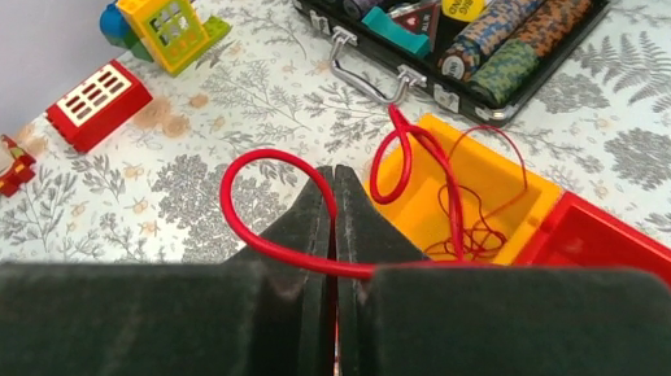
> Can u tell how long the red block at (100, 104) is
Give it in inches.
Looks like 3.9 in.
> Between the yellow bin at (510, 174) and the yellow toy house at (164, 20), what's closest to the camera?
The yellow bin sits closer.
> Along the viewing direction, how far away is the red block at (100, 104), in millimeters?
558 mm, roughly.
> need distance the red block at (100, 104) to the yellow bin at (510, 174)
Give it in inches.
~17.0 in
